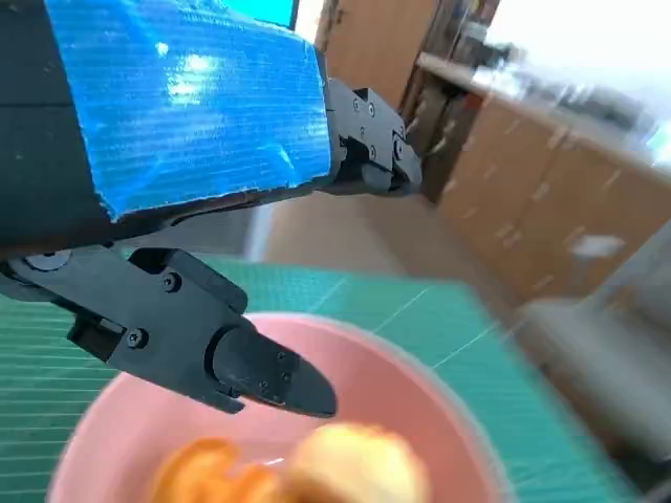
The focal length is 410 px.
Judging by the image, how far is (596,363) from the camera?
99.7 centimetres

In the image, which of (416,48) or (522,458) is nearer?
(522,458)

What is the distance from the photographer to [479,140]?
2.149 meters

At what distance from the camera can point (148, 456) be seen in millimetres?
197

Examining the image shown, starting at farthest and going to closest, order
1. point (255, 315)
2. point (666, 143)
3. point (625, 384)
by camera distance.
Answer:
point (666, 143)
point (625, 384)
point (255, 315)

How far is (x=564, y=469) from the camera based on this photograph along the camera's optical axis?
0.335 meters

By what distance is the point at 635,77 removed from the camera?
1.607 metres

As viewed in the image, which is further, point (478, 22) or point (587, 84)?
point (478, 22)

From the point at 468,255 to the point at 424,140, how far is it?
3.285ft

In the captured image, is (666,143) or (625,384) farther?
(666,143)

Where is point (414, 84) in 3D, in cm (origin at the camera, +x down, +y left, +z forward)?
(-122.9, -58.1, 296.2)

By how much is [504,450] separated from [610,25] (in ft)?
6.916

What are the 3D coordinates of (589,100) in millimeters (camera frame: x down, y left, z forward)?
(-661, -1096, 1746)

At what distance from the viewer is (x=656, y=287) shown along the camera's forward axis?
1296 millimetres

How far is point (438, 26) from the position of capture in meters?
2.846

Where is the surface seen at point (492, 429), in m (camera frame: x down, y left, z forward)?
(0.151, -0.136, 0.352)

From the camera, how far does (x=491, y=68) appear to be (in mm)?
2440

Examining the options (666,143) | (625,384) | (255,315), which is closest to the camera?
(255,315)

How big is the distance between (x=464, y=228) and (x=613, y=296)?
87.6 cm

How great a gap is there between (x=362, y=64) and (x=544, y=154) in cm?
188.5

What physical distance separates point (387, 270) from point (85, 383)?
147.4cm

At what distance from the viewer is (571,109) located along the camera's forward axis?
5.995 feet

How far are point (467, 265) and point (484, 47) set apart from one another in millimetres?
1479
